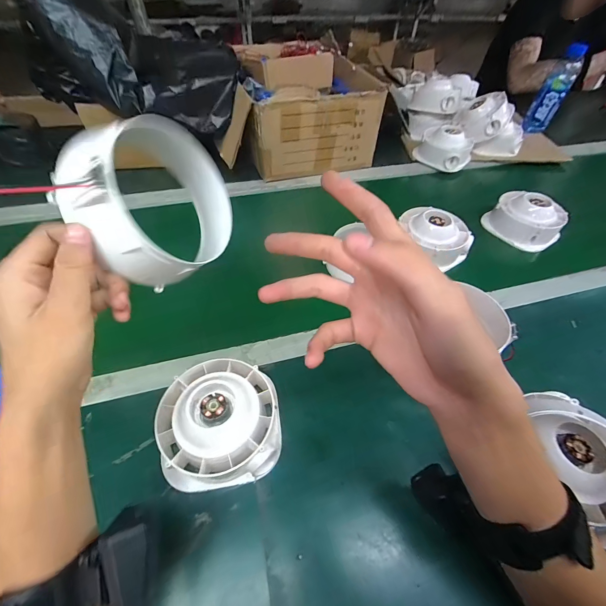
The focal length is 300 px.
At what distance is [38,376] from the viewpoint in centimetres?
19.4

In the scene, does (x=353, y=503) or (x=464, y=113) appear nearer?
(x=353, y=503)

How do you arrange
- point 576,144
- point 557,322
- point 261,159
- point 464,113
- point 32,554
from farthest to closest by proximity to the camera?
point 576,144
point 464,113
point 261,159
point 557,322
point 32,554

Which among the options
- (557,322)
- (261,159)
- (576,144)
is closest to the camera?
(557,322)

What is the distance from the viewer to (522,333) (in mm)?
519

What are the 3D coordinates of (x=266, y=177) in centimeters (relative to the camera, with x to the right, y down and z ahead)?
(-8.5, -29.1, 70.4)

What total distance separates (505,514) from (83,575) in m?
0.289

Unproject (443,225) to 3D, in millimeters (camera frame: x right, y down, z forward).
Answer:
(259, -142, 559)

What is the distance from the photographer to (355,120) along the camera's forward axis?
2.199ft

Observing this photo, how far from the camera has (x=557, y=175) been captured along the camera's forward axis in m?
0.864

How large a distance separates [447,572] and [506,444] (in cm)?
21.3

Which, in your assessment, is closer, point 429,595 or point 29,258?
point 29,258

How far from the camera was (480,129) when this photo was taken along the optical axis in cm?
77.0

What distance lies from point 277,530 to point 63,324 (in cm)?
28.5

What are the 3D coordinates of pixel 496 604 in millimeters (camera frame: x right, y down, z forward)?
(179, 279, 280)

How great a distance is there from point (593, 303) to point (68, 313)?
2.290 feet

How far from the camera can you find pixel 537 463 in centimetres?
19.5

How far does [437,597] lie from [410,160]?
870 mm

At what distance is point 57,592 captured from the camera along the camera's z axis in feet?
0.632

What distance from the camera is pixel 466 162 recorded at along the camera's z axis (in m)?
0.785

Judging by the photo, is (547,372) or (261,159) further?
(261,159)

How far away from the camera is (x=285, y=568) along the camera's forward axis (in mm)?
299

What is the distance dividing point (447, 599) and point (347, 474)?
136mm
